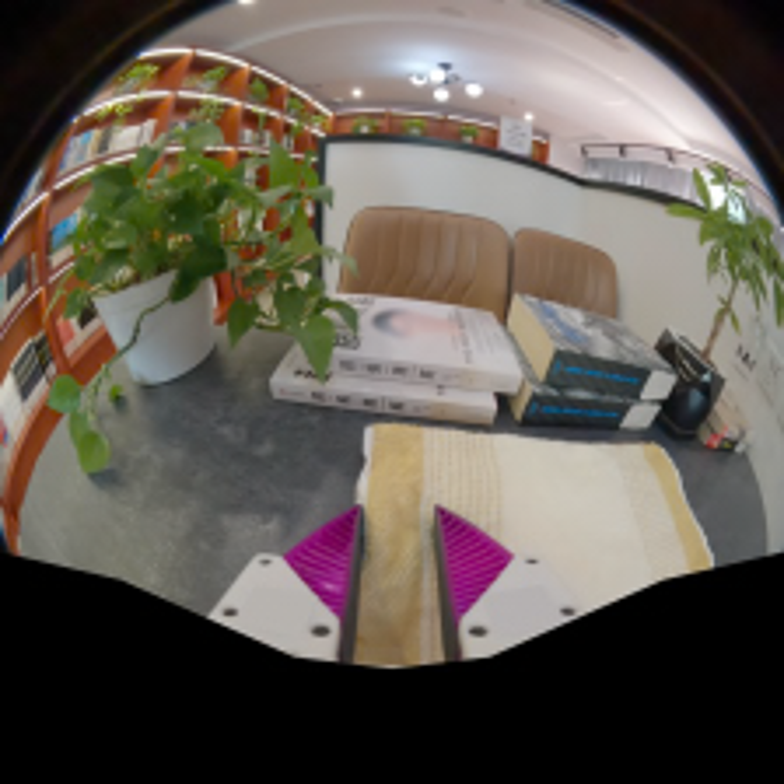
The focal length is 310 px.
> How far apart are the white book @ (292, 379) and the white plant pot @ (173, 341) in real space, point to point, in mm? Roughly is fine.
approximately 160 mm
